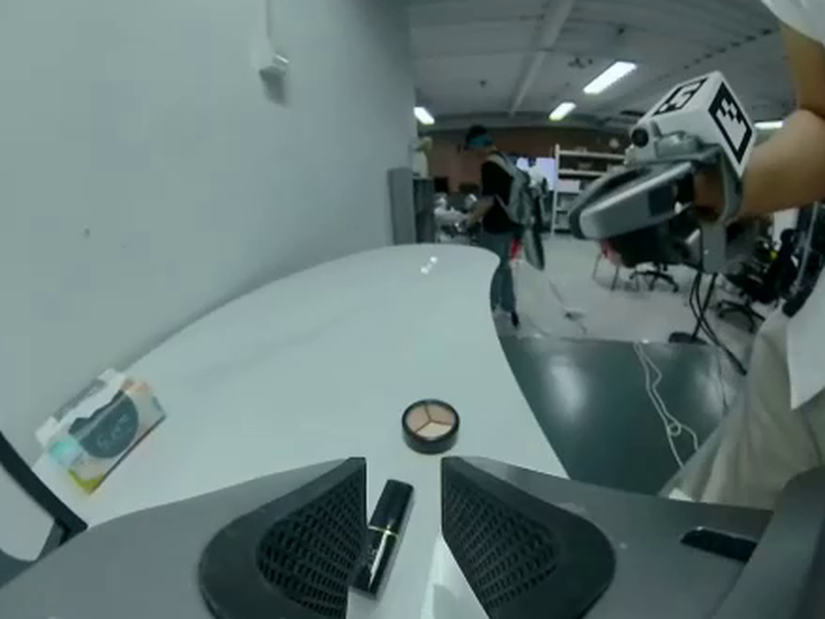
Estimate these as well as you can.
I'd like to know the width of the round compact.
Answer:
Around 0.045 m, I'd say.
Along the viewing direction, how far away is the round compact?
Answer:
Close to 0.226 m.
